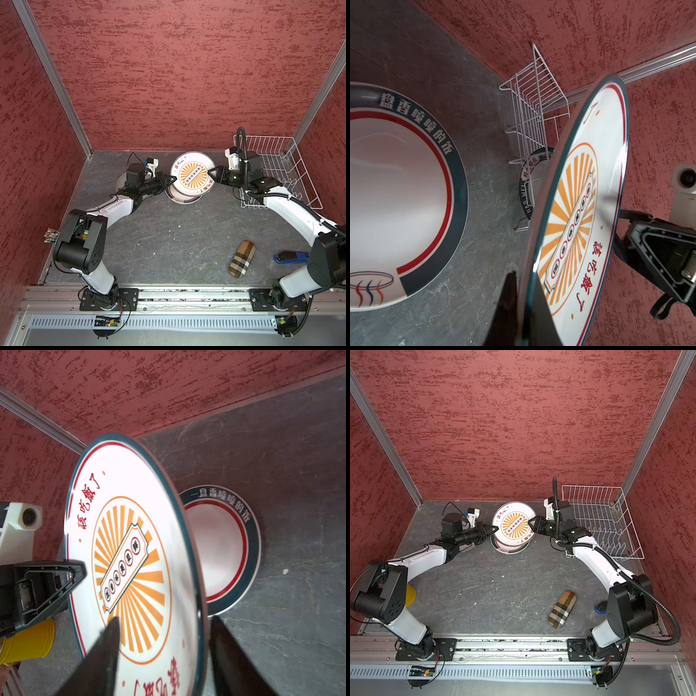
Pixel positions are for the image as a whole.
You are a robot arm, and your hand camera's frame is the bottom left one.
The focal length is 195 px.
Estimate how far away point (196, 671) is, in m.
0.08
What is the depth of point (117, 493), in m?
0.16
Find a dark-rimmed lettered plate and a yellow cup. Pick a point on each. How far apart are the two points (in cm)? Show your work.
Dark-rimmed lettered plate: pixel (224, 553), depth ≈ 30.4 cm
Yellow cup: pixel (29, 640), depth ≈ 48.1 cm
Offset across the image ≈ 48.5 cm
Depth offset = 48.1 - 30.4 = 17.7 cm
Straight-line distance = √(offset across the image² + depth offset²) = √(48.5² + 17.7²) = 51.6 cm
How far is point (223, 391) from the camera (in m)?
0.40
